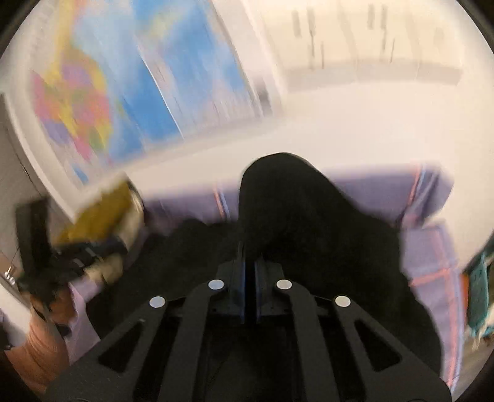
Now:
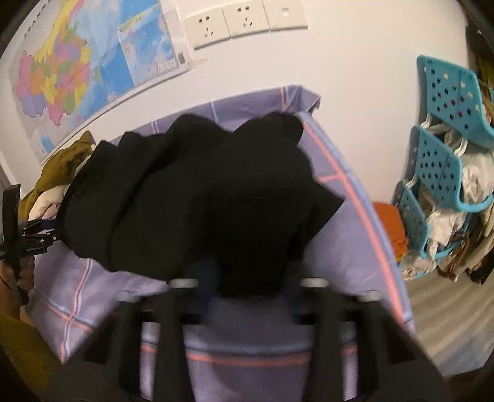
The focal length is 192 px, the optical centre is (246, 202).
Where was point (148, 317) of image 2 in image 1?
on the gripper
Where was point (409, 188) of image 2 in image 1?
[485, 266]
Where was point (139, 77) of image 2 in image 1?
[188, 125]
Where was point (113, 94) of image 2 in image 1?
[150, 143]
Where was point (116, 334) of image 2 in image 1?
on the gripper
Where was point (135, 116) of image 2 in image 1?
[190, 179]
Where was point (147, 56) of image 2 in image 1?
[197, 89]
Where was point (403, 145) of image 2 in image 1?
out of view
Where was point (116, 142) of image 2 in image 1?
[166, 206]
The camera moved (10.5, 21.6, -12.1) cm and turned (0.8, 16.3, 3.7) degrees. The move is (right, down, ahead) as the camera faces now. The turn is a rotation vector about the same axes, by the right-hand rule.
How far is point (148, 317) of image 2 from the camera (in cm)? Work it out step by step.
Same point in image 1: it moves with the camera, so can't triangulate
Estimated depth: about 6.1 cm
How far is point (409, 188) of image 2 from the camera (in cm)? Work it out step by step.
Same point in image 1: (485, 266)
Lens distortion: too large to triangulate
Estimated depth: about 51.1 cm
